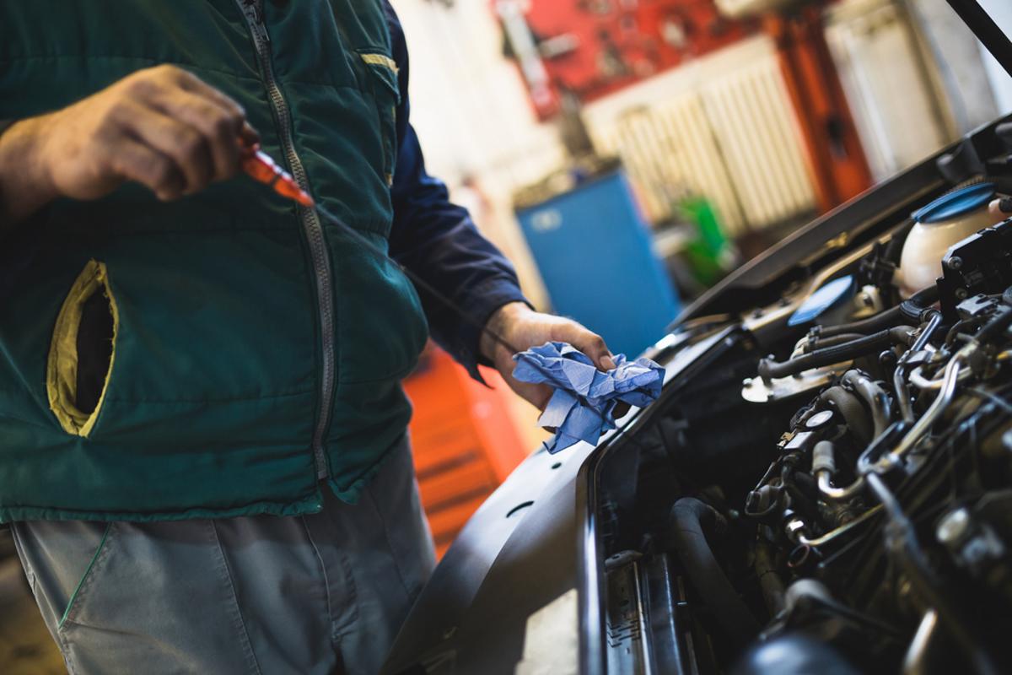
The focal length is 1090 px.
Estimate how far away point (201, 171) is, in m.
0.957
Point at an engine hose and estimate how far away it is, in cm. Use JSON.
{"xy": [831, 354], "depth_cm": 124.4}
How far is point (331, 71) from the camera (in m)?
1.345
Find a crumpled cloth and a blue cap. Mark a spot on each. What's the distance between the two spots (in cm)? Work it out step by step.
Crumpled cloth: at (585, 390), depth ≈ 126.9 cm
Blue cap: at (956, 203), depth ≈ 133.4 cm
Gap across the image ≈ 51.0 cm
Depth gap = 133.4 - 126.9 = 6.5 cm
Total distance = √(gap across the image² + depth gap²) = √(51.0² + 6.5²) = 51.4 cm
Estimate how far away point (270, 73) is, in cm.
128.1
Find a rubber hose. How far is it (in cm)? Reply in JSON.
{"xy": [708, 568], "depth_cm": 107.8}
